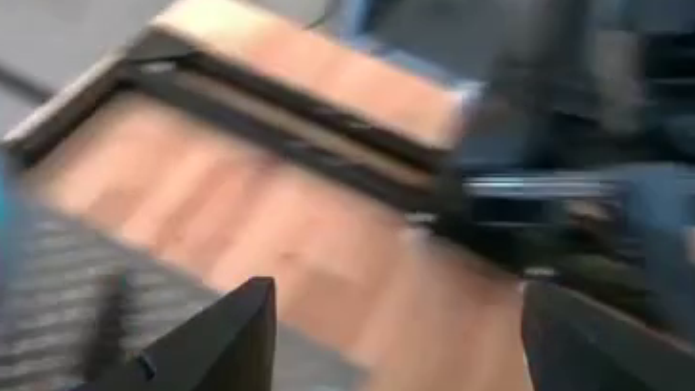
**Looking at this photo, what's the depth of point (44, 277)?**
31cm.

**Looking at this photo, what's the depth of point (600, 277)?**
51cm.

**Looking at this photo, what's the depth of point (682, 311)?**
20cm.

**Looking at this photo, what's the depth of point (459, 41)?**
201cm.

